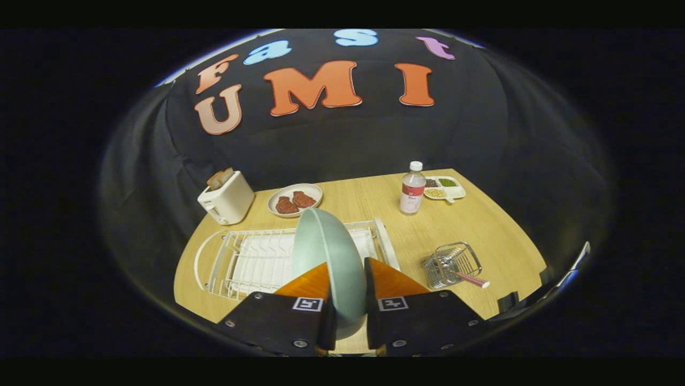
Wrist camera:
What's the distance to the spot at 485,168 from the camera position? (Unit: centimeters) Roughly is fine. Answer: approx. 69 centimeters
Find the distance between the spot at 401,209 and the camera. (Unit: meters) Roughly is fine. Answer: approx. 0.48 meters
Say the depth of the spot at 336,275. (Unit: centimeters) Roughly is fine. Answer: approx. 10 centimeters
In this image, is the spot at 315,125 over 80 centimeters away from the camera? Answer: no
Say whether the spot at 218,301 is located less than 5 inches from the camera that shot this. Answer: no
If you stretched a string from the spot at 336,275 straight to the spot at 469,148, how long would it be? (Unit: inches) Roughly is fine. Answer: approx. 33 inches
